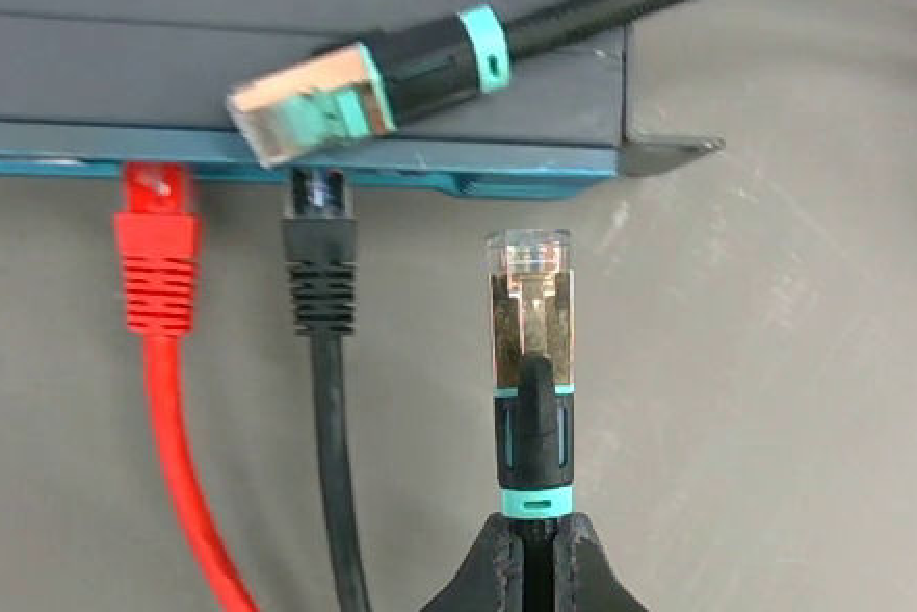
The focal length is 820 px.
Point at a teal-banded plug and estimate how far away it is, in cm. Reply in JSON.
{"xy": [362, 90], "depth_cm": 12.8}
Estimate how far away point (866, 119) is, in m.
0.20
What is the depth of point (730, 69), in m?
0.19
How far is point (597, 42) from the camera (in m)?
0.14
